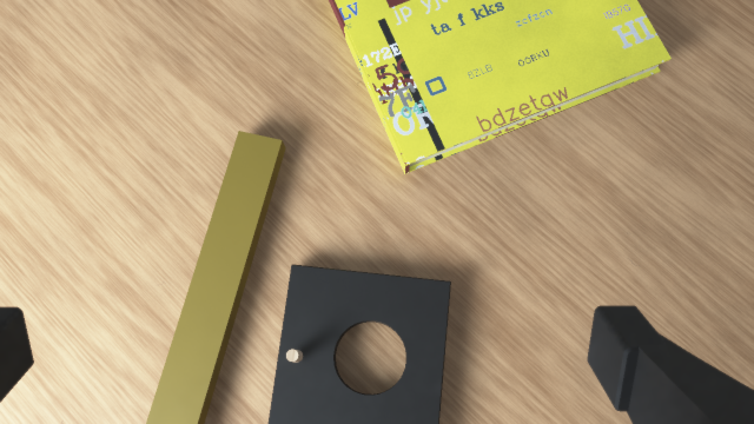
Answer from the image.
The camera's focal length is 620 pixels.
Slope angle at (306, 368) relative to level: 1 degree
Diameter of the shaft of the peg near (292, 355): 0.5 cm
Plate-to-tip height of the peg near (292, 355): 1.2 cm
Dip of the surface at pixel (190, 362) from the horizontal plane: 0 degrees
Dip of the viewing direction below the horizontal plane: 76 degrees
